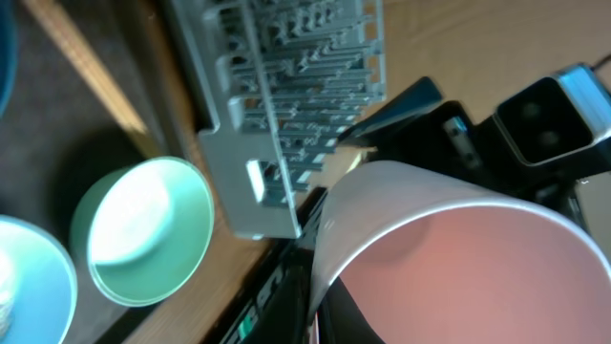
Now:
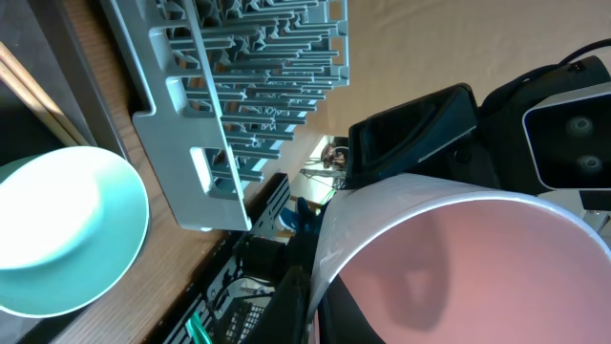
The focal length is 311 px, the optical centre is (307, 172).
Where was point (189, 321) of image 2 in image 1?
[241, 325]
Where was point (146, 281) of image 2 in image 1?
[205, 284]
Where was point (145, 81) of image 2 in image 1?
[211, 103]
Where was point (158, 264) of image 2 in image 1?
[214, 269]
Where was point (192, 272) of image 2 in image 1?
[243, 279]
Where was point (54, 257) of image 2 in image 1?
[136, 256]
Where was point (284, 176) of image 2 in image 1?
[324, 190]
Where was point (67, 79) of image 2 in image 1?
[149, 104]
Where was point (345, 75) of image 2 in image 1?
[381, 91]
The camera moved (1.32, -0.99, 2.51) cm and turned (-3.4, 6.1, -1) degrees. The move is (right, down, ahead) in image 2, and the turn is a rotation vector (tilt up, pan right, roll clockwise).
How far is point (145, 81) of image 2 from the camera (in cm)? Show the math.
Match in image 1: (211, 103)
Lens distortion: small
Without the rotation = (211, 103) rotated by (3.4, -6.1, 1) degrees = (173, 78)
Parallax in x = 173 − 145 = 28 px
Pixels from centre = 173 − 307 = -134 px
Depth = (focal length × move right − pixels from centre × move ahead) ÷ parallax = (311 × 1.32 − (-134) × 2.51) ÷ 28 = (410.52 − (-336.34)) ÷ 28 = 746.86 ÷ 28 = 26.7 cm
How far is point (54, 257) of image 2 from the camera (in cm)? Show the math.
Match in image 1: (136, 256)
Lens distortion: small
Without the rotation = (136, 256) rotated by (3.4, -6.1, 1) degrees = (92, 238)
Parallax in x = 92 − 54 = 38 px
Pixels from centre = 92 − 307 = -215 px
Depth = (focal length × move right − pixels from centre × move ahead) ÷ parallax = (311 × 1.32 − (-215) × 2.51) ÷ 38 = (410.52 − (-539.65)) ÷ 38 = 950.17 ÷ 38 = 25.0 cm
